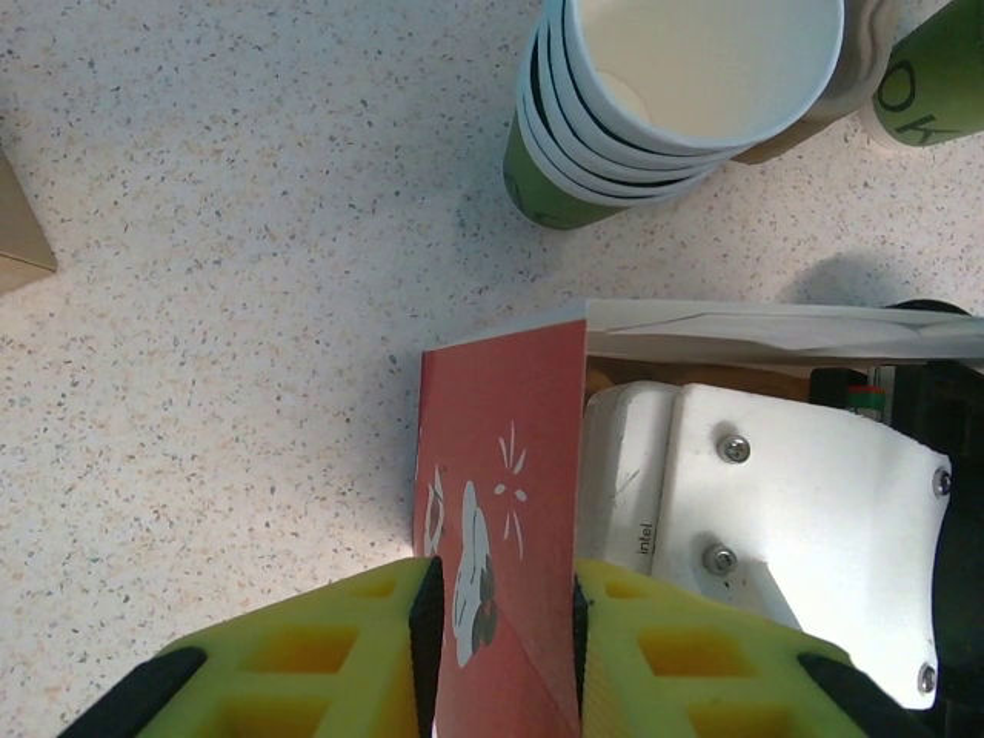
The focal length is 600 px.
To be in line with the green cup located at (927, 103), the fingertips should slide 23.5 cm right.
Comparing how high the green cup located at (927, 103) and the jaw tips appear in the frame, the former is higher.
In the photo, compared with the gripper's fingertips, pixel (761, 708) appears lower.
